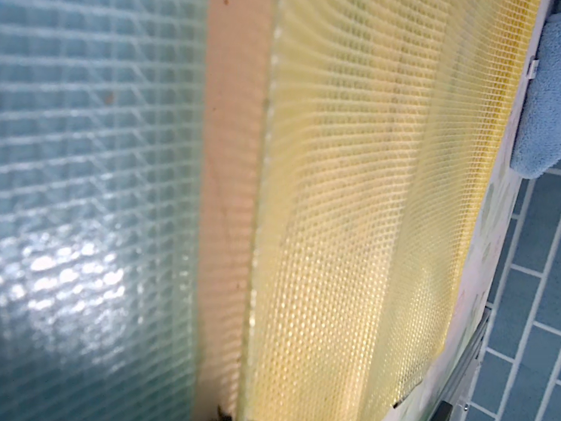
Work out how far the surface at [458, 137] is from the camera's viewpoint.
19.4 cm.
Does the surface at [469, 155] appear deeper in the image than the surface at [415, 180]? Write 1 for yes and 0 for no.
1
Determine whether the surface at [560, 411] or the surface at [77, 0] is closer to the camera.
The surface at [77, 0].
